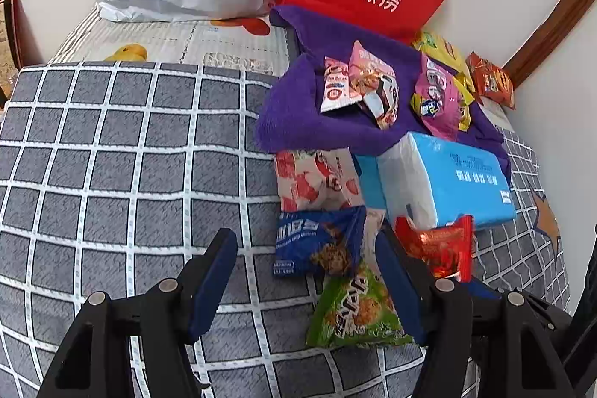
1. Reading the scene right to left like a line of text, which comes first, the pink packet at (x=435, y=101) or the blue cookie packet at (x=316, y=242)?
the pink packet
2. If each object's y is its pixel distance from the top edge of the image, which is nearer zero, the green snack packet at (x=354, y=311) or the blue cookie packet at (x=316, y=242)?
the blue cookie packet
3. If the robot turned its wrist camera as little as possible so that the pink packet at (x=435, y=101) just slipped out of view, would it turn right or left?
left
